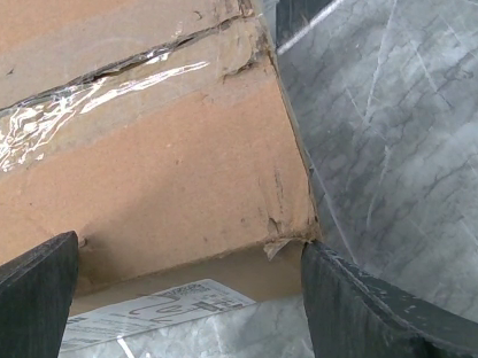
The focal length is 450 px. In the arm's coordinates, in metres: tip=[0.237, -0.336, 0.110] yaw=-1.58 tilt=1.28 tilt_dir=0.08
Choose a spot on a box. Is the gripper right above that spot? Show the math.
Box: at (94, 95)
Where the gripper would land: (188, 246)
Error right in the picture ~ -0.036 m
Error up in the picture ~ 0.058 m
Picture right, in the arm's axes = (cos(yaw), sin(yaw)) = (cos(-1.58), sin(-1.58)) = (-0.009, -1.000)
Picture up, in the arm's axes = (-sin(yaw), cos(yaw)) = (1.000, -0.009)
Move = error right * picture right + error up * picture up = -0.036 * (-0.009, -1.000) + 0.058 * (1.000, -0.009) = (0.058, 0.035) m
Goal = tip + move = (0.237, -0.336) + (0.058, 0.035) = (0.295, -0.301) m
Distance to move = sqrt(0.058**2 + 0.035**2) = 0.068 m
Lined up (within 0.02 m)? 0.068 >= 0.02, so no
